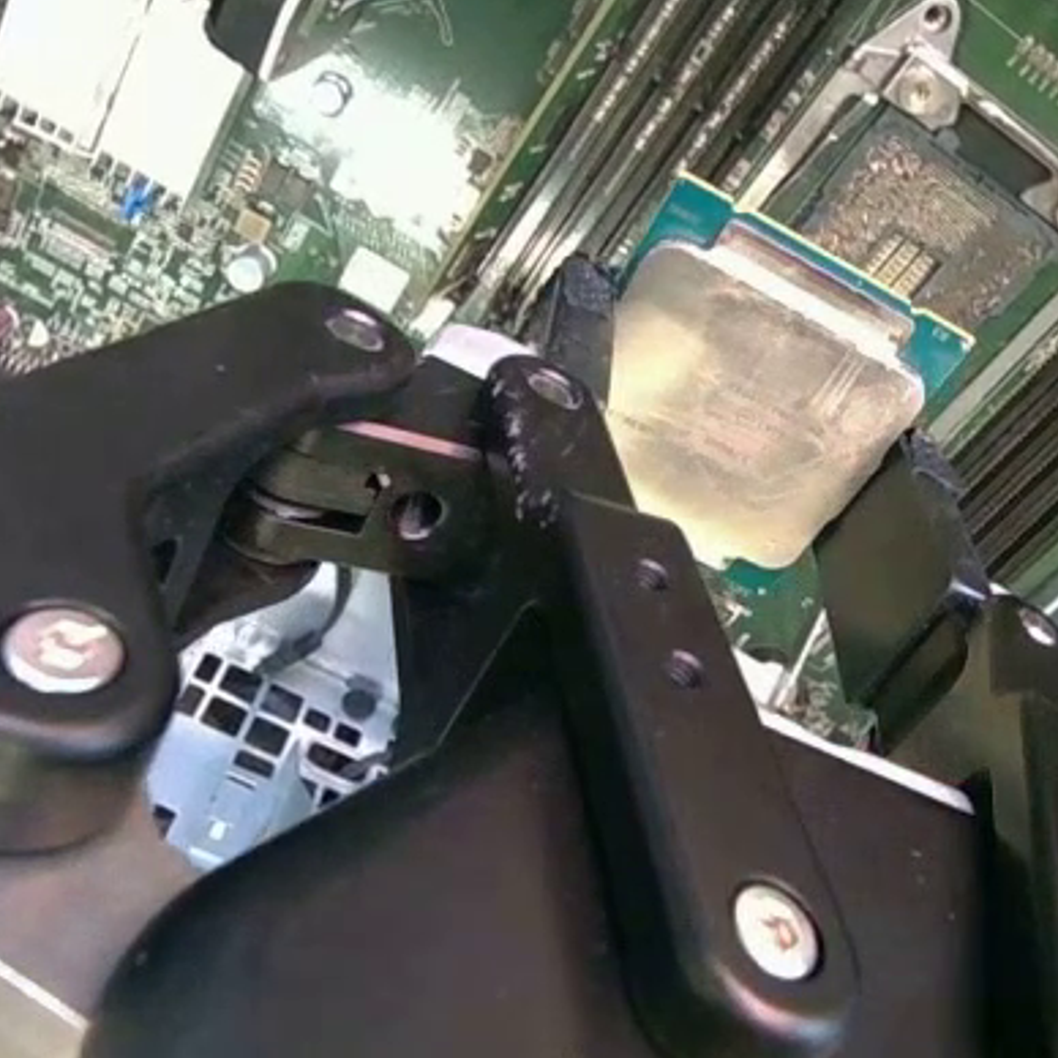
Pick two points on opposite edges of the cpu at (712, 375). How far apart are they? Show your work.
Actual span ~ 4.1 cm
Edge pixels: (614, 320), (874, 468)
Span in pixels = sqrt((874 - 614)**2 + (468 - 320)**2) = 299 px
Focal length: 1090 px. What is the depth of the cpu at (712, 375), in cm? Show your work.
Depth = focal length * actual span / span in pixels = 1090 * 4.1 / 299 = 14.9 cm
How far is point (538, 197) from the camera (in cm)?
23.2
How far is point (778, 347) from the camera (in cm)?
13.9
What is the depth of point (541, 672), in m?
0.086
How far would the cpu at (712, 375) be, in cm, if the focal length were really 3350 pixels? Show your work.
Depth = focal length * actual span / span in pixels = 3350 * 4.1 / 299 = 45.9 cm
